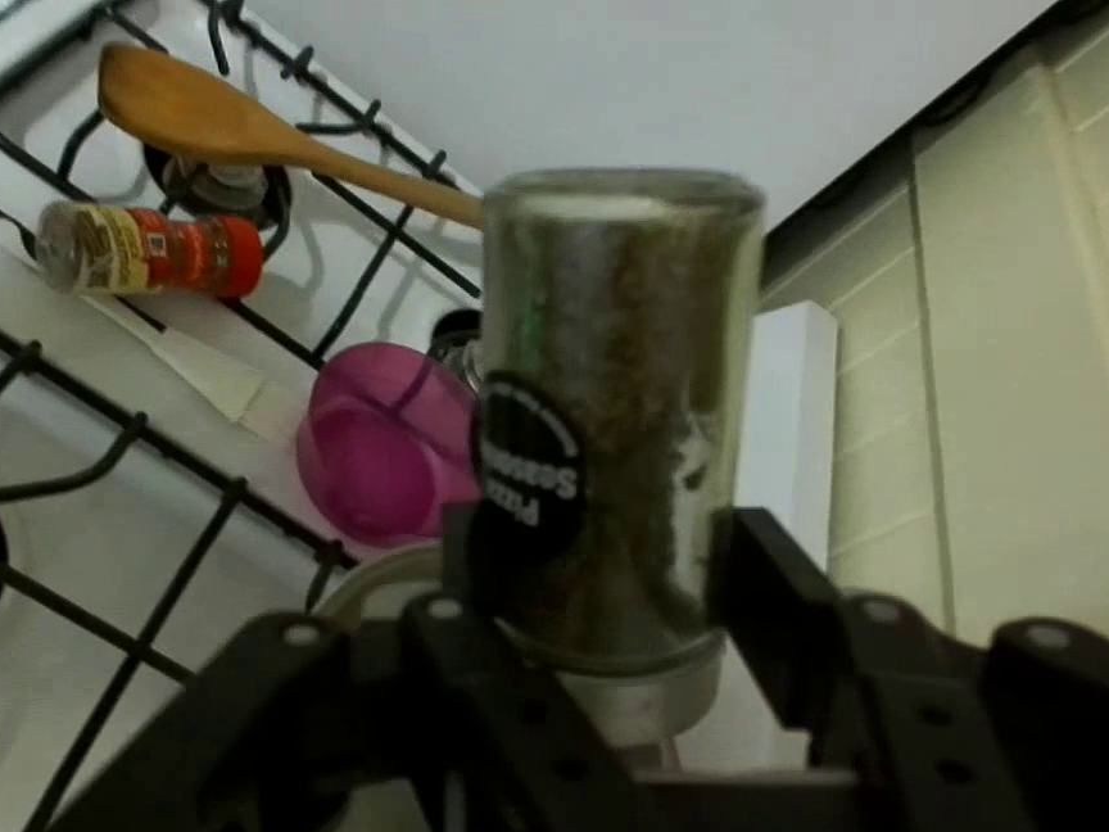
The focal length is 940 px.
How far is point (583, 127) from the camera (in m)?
0.711
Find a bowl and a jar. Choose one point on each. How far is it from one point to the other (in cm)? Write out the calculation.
Bowl: at (371, 568), depth ~ 38.2 cm
Jar: at (615, 372), depth ~ 13.3 cm
Gap in the image plane ~ 7.4 cm
Depth gap = 38.2 - 13.3 = 24.9 cm
Total distance = sqrt(gap in the image plane**2 + depth gap**2) = sqrt(7.4**2 + 24.9**2) = 26.0 cm
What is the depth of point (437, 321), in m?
0.657
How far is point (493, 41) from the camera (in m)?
0.682
